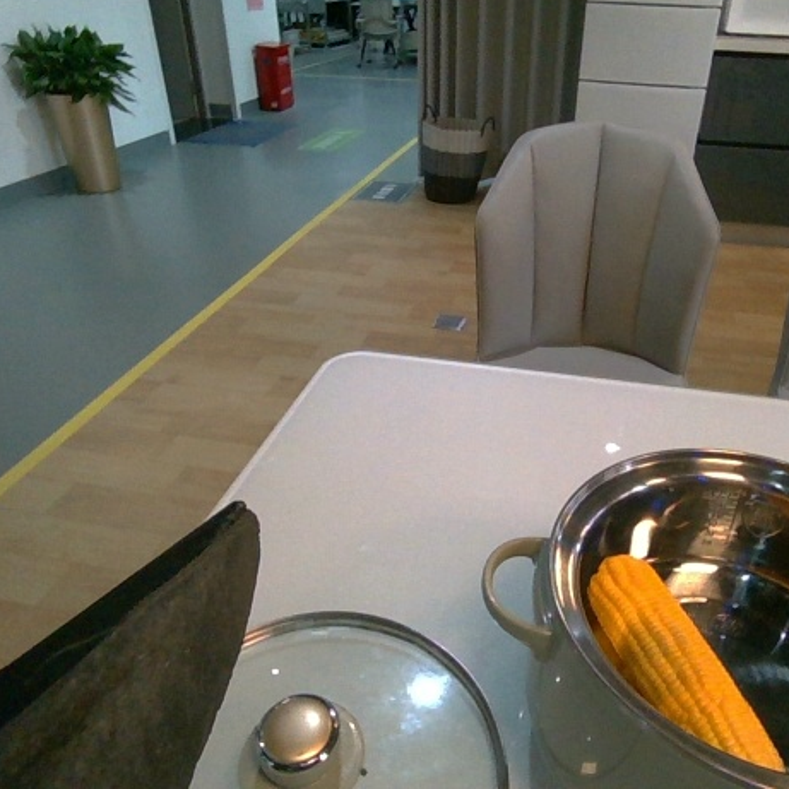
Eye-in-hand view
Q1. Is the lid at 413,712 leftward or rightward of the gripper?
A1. Left

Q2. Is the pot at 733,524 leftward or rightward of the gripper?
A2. Right

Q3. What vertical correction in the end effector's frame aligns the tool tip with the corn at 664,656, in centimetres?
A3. 23.2 cm down

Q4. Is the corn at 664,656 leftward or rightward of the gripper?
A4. Right

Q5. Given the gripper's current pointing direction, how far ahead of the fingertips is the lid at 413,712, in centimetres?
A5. ~20.6 cm

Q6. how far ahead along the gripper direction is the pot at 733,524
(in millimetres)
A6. ~273 mm

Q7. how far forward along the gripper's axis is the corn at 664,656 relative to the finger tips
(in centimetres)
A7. ~16.3 cm

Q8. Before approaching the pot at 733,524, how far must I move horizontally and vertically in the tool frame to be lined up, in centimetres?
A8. 16.5 cm right and 23.8 cm down

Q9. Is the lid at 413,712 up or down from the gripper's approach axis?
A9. Down

